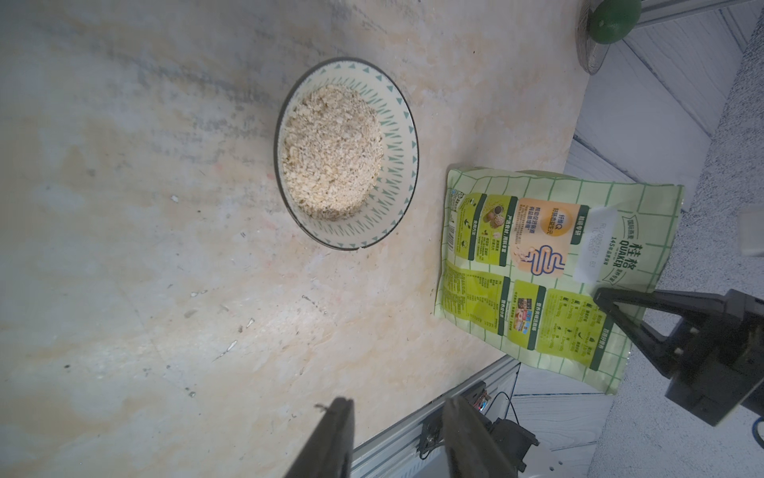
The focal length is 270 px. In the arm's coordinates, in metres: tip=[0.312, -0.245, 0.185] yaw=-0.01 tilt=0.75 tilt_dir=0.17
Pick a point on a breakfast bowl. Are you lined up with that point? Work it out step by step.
Breakfast bowl: at (396, 173)
Spot straight below the gripper: (247, 263)
Offset right in the picture ~ 0.113 m
Offset up in the picture ~ 0.061 m
Picture right, in the arm's axes = (cos(yaw), sin(yaw)) = (cos(-0.01), sin(-0.01)) = (1.000, -0.010)
Picture up, in the arm's axes = (-sin(yaw), cos(yaw)) = (0.010, 1.000)
Move = offset right * picture right + offset up * picture up = 0.113 * (1.000, -0.010) + 0.061 * (0.010, 1.000) = (0.114, 0.060) m
New position = tip + move = (0.312, -0.245) + (0.114, 0.060) = (0.426, -0.185) m
Length of the move = sqrt(0.114**2 + 0.060**2) = 0.129 m
Lined up (within 0.02 m)? 0.129 >= 0.02, so no
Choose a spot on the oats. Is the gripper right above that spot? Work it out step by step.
Oats: at (331, 153)
Spot straight below the gripper: (247, 263)
Offset right in the picture ~ 0.051 m
Offset up in the picture ~ 0.077 m
Picture right, in the arm's axes = (cos(yaw), sin(yaw)) = (cos(-0.01), sin(-0.01)) = (1.000, -0.010)
Picture up, in the arm's axes = (-sin(yaw), cos(yaw)) = (0.010, 1.000)
Move = offset right * picture right + offset up * picture up = 0.051 * (1.000, -0.010) + 0.077 * (0.010, 1.000) = (0.052, 0.076) m
New position = tip + move = (0.312, -0.245) + (0.052, 0.076) = (0.364, -0.169) m
Length of the move = sqrt(0.052**2 + 0.076**2) = 0.092 m
Lined up (within 0.02 m)? 0.092 >= 0.02, so no
